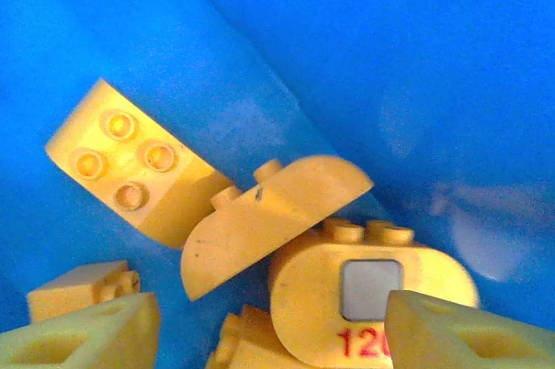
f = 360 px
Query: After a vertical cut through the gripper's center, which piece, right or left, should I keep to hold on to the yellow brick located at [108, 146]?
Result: left
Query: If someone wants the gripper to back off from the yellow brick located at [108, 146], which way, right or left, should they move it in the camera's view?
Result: right
